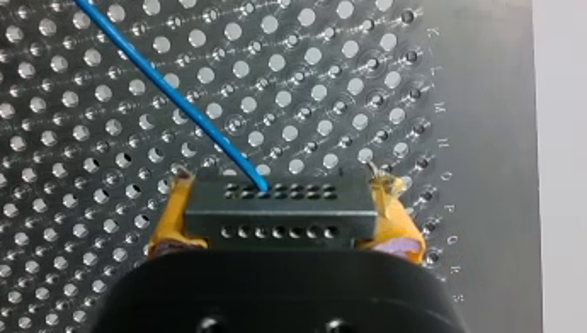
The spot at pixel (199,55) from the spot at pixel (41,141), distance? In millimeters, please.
Straight line: 111 millimeters.
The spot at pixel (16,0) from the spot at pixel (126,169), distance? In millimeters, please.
Straight line: 109 millimeters.
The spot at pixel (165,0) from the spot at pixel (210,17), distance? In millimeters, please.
Straight line: 25 millimeters.
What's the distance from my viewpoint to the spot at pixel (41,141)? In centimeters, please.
Somewhere near 30.4 centimeters.
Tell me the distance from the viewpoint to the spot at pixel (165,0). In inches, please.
It's about 10.9 inches away.
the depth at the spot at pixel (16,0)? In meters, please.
About 0.278 meters from the camera.
